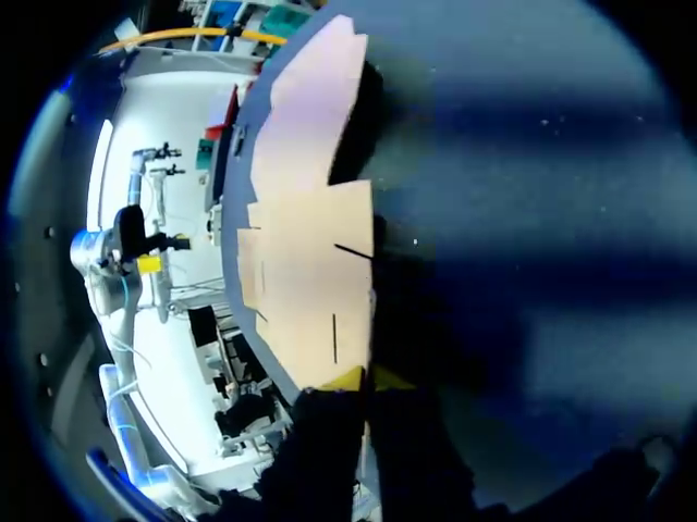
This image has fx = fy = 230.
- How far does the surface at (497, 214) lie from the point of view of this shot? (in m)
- Approx. 0.083 m.
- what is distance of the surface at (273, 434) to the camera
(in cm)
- Approx. 269.2 cm.
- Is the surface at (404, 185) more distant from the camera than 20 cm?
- No.
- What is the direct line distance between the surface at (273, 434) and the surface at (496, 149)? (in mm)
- Approx. 3848 mm.
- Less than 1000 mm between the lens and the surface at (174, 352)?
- No.
